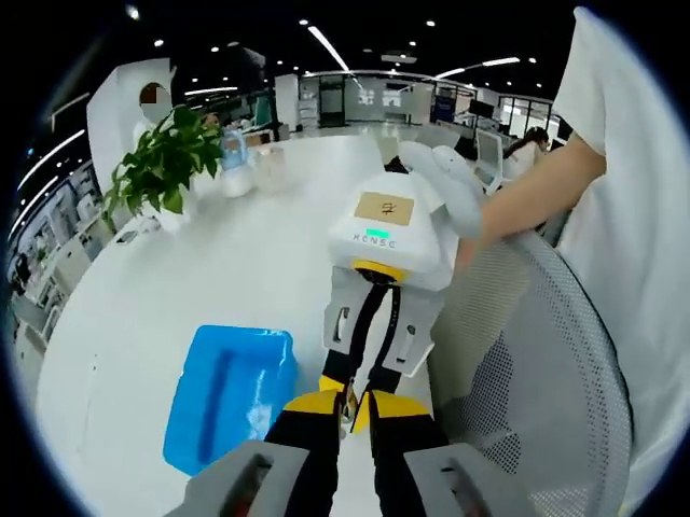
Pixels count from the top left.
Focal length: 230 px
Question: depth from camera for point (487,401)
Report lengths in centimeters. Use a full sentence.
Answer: Looking through the camera, point (487,401) is about 19.7 cm away.

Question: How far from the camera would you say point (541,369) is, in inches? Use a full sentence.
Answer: In camera coordinates, point (541,369) has a depth of 6.1 in.

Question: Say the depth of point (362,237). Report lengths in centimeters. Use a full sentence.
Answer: Measured from the camera, point (362,237) is 9.7 cm away.

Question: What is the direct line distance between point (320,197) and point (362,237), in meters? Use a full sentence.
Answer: A string stretched from point (320,197) to point (362,237) would measure 0.510 m.

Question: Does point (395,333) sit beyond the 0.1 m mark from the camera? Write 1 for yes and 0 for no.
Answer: 1

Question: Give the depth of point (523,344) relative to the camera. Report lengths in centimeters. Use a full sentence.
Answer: The camera sees point (523,344) at a depth of 18.2 cm.

